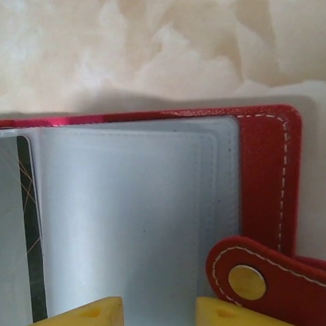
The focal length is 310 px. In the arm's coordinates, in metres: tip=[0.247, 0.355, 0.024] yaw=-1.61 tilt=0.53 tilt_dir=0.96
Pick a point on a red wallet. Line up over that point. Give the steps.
Red wallet: pixel (265, 159)
Spot straight below the gripper: (172, 298)
Gap right in the picture ≈ 0.027 m
Gap up in the picture ≈ 0.045 m
Picture right, in the arm's axes = (cos(yaw), sin(yaw)) = (cos(-1.61), sin(-1.61)) = (-0.039, -0.999)
Picture up, in the arm's axes = (-sin(yaw), cos(yaw)) = (0.999, -0.039)
Move = gap right · picture right + gap up · picture up = 0.027 · (-0.039, -0.999) + 0.045 · (0.999, -0.039) = (0.044, -0.029) m
New position = tip + move = (0.247, 0.355) + (0.044, -0.029) = (0.291, 0.326) m
Distance to move = √(0.044² + (-0.029)²) = 0.053 m
Lined up before moving (within 0.02 m)? 0.053 ≥ 0.02, so no
